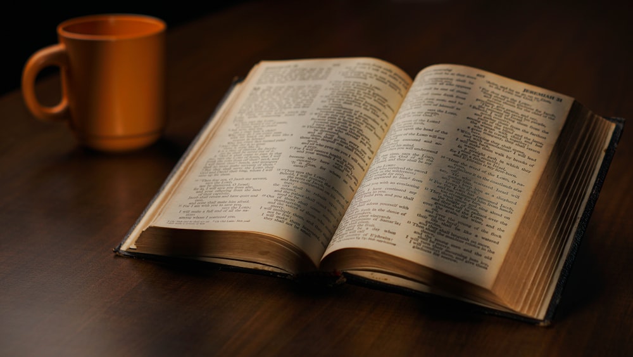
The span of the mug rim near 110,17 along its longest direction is 86 millimeters.
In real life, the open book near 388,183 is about 266 millimeters long.
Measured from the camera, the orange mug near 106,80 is 741 millimeters away.
